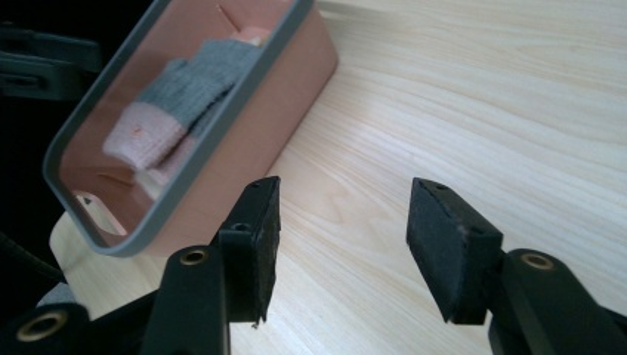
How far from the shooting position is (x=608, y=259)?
0.176 m

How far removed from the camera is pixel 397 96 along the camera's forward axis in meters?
0.273

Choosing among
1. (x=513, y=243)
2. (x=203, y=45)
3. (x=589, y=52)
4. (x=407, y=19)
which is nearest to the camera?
(x=513, y=243)

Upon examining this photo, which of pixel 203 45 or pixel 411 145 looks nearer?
pixel 411 145

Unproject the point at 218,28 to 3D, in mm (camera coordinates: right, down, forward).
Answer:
(-116, -181, 390)

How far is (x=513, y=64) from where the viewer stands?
240 millimetres

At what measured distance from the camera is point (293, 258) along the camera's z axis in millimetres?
259

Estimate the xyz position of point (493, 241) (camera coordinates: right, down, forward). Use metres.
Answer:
(0.038, 0.014, 0.068)

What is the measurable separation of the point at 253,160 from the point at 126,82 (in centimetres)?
18.2

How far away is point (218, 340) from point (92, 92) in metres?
0.359

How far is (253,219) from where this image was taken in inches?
3.00

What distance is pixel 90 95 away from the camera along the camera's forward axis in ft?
1.048

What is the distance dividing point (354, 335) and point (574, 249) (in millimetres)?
144

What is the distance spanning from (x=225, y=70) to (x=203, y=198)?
0.118 meters

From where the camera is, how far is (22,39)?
232 millimetres

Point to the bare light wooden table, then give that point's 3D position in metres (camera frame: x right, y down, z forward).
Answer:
(473, 111), at (0.120, -0.049, 0.240)

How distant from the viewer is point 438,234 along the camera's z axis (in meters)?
0.083

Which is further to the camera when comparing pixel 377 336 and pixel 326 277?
pixel 326 277
